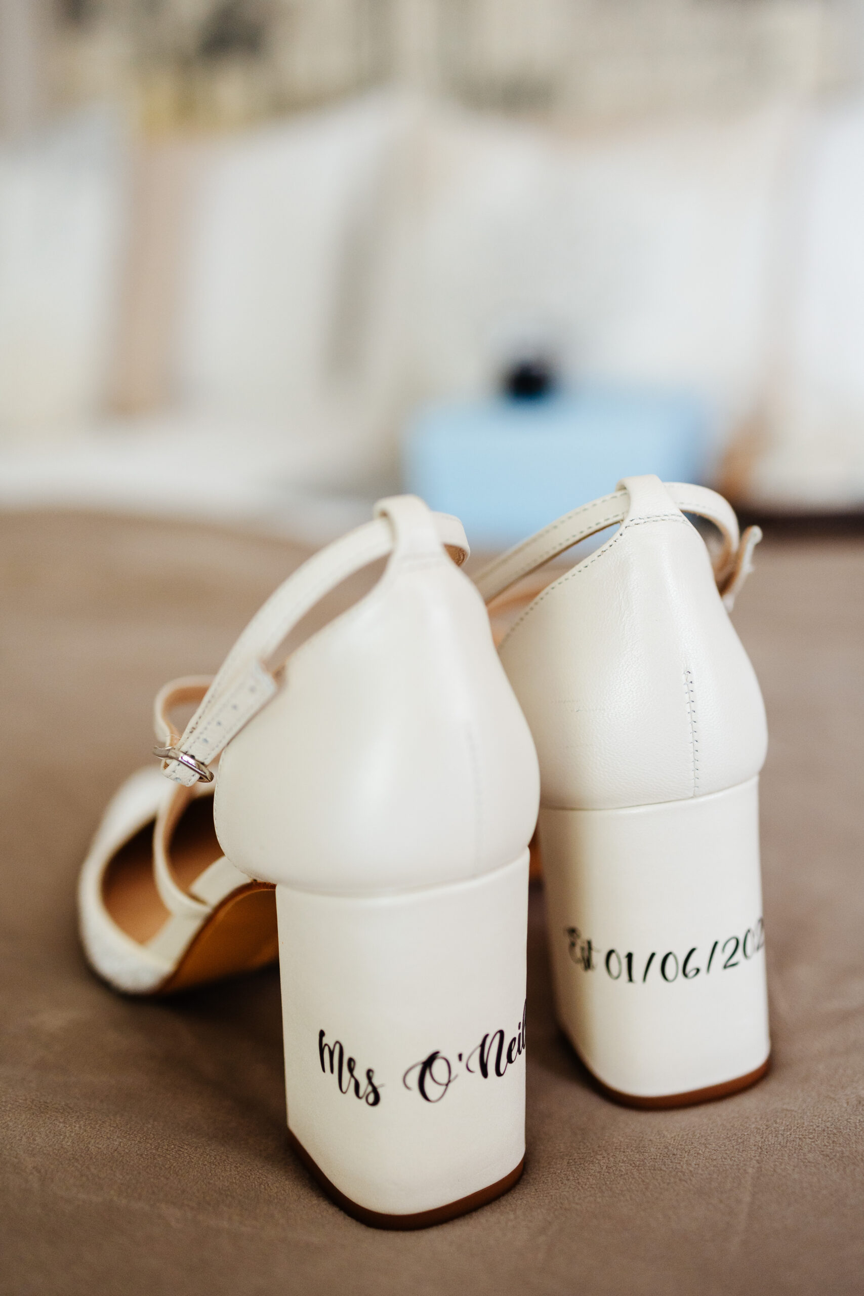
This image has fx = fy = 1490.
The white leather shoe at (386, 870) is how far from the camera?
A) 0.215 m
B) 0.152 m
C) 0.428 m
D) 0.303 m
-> D
